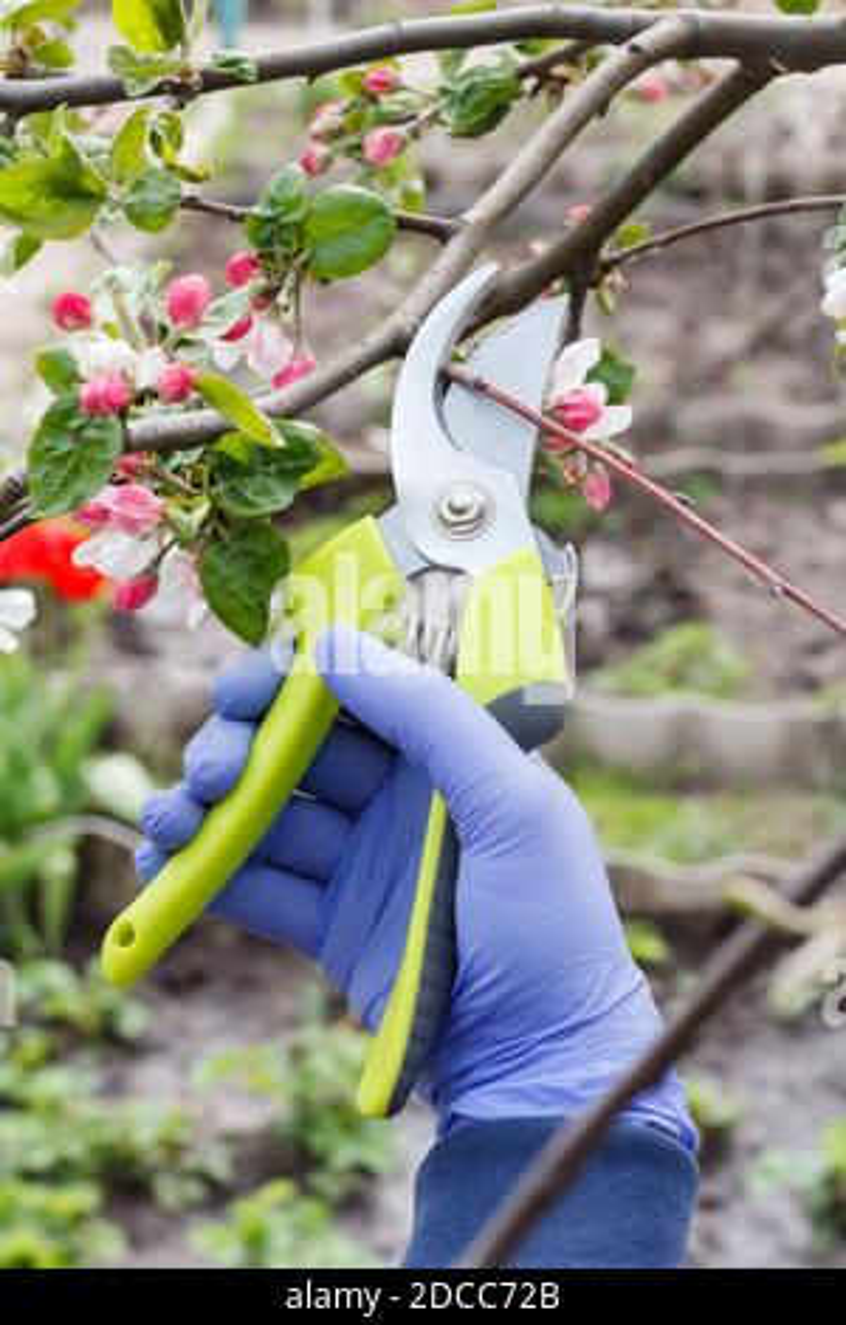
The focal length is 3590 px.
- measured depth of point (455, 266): 35in
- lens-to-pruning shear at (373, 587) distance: 35in
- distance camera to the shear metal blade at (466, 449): 35in
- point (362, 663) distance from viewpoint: 34in
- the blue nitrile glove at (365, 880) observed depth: 37in
